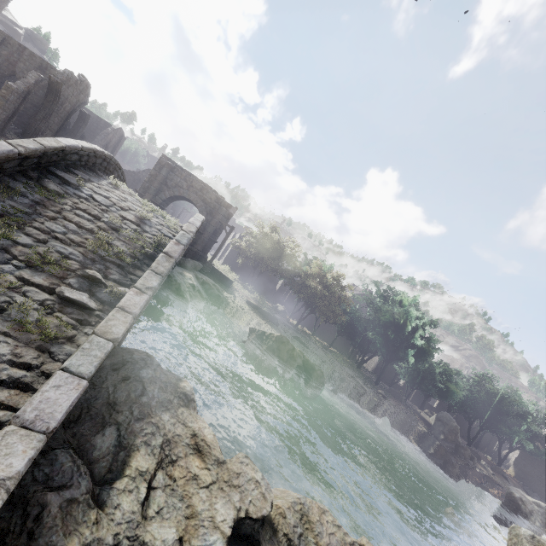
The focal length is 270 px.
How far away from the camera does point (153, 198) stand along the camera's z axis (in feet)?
75.8

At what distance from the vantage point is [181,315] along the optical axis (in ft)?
47.0

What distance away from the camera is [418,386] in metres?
38.0

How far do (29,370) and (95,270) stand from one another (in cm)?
250

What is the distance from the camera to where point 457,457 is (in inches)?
1281

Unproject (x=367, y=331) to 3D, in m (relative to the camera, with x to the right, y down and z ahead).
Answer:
(12.82, 7.95, 37.12)

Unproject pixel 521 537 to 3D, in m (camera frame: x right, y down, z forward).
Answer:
(7.56, 8.05, 8.30)

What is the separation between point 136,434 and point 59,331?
1.94 m

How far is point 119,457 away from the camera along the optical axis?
11.5 ft

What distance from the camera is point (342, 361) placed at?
3206 centimetres

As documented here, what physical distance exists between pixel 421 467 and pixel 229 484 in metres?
24.6

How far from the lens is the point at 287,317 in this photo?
35.6m

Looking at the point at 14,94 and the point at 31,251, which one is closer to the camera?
the point at 31,251

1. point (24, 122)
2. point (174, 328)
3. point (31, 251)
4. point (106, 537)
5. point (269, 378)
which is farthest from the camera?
point (24, 122)

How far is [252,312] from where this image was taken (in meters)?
24.6

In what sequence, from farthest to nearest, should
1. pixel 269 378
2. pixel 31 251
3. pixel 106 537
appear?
pixel 269 378 > pixel 31 251 > pixel 106 537

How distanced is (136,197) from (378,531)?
14.4 meters

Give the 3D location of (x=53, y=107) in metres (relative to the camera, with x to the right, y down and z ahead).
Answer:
(-18.94, -14.23, 23.53)

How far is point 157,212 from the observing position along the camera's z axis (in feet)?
30.9

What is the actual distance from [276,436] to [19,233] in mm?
9629

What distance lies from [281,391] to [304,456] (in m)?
5.61

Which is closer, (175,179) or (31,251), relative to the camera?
(31,251)

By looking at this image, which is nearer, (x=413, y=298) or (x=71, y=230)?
(x=71, y=230)
